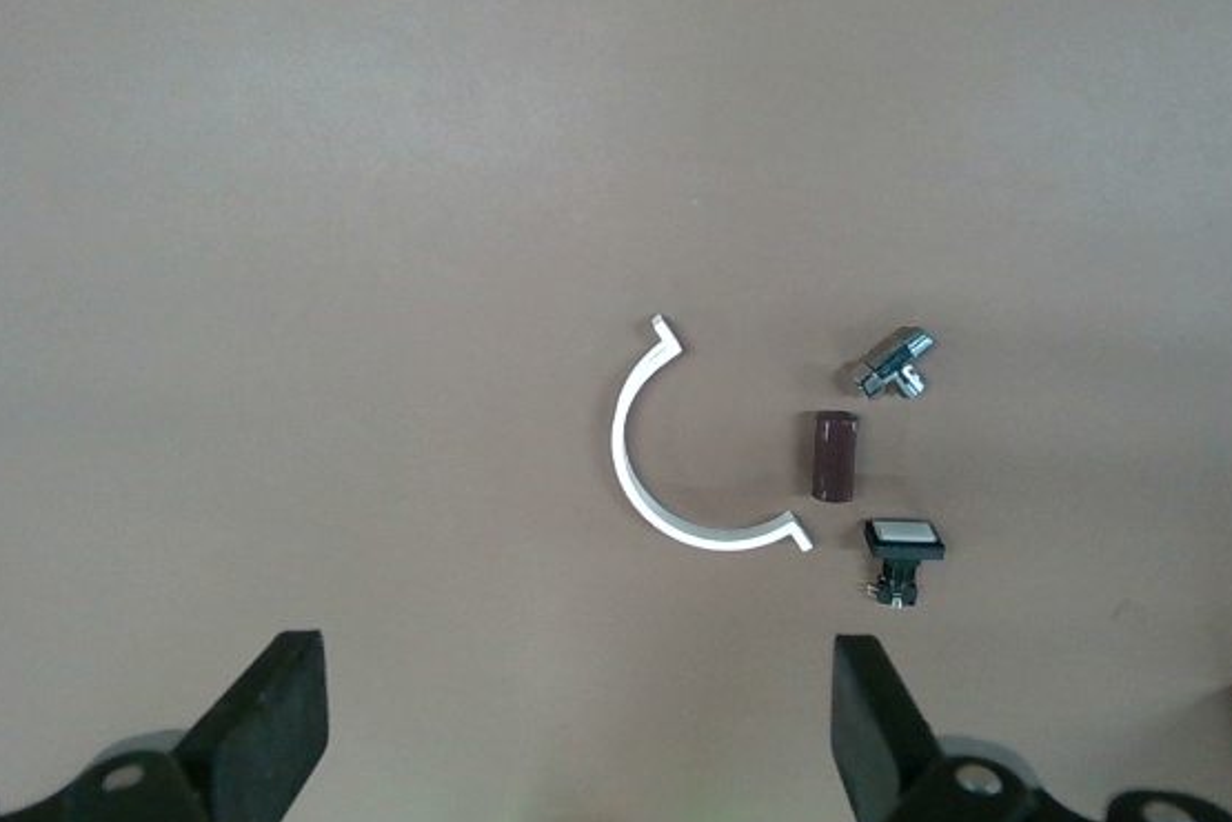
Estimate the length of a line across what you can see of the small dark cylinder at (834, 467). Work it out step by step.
Real size ≈ 6.4 cm
Edge pixels: (833, 501), (837, 412)
Size in the image = √((837 - 833)² + (501 - 412)²) = 89 px
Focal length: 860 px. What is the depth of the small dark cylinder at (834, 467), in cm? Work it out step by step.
Depth = focal length × real size / size in the image = 860 × 6.4 / 89 = 61.8 cm
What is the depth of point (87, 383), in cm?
63.9
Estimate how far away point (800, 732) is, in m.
0.67
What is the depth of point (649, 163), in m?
0.59
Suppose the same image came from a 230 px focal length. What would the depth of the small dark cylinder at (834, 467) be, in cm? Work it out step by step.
Depth = focal length × real size / size in the image = 230 × 6.4 / 89 = 16.5 cm
